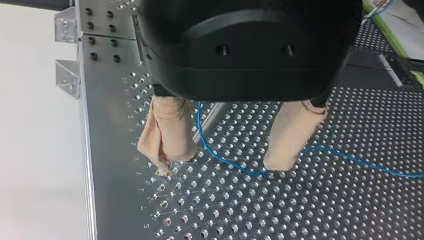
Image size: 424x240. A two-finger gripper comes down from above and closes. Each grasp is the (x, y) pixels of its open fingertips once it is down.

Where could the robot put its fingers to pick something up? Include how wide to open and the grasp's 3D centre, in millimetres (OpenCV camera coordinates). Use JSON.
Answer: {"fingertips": [[187, 124], [210, 128]], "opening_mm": 34, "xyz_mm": [-22, -4, 417]}

